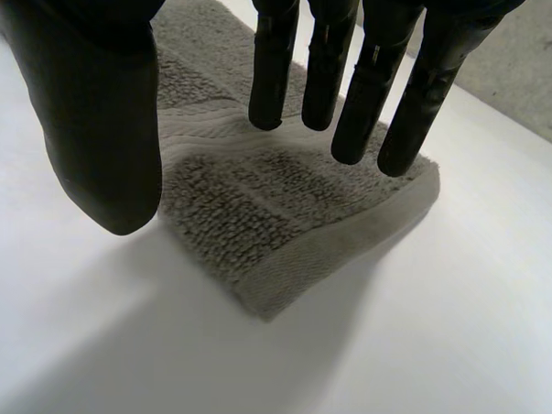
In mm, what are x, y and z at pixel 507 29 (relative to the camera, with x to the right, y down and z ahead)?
(343, -262, 529)

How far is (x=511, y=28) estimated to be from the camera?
52.6cm

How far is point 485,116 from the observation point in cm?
52.2

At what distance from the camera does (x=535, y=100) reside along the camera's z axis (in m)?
0.545

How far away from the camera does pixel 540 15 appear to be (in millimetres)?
504

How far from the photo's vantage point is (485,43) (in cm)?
55.0

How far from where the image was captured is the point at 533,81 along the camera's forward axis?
53.8 cm

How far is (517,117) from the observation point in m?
0.564

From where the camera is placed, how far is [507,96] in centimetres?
56.2

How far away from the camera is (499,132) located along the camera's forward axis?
0.492 metres
